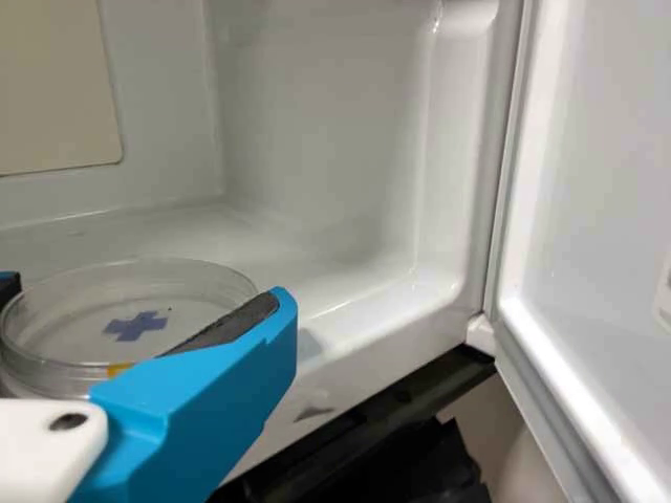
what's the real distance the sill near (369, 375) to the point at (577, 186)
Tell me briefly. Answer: Approximately 126 mm.
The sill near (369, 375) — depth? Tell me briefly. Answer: Around 233 mm.
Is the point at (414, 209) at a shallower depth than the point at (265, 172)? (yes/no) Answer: yes
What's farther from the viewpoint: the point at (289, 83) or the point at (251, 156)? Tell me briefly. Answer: The point at (251, 156) is the farther one.
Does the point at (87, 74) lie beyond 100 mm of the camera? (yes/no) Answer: yes
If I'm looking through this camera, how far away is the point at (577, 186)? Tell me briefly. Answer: 193 mm or so.
